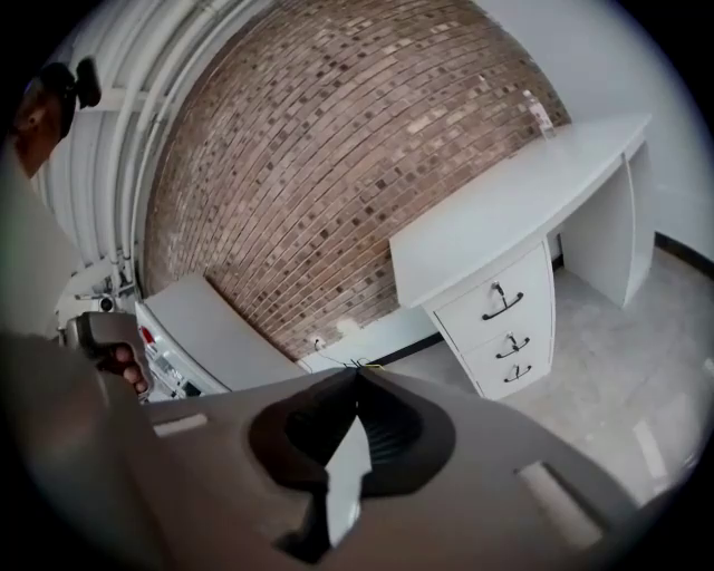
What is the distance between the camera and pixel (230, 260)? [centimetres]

106.1

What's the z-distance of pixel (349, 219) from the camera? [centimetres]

84.5

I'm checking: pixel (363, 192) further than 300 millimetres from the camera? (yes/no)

Yes.

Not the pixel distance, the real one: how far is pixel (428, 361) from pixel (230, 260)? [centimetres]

157.0

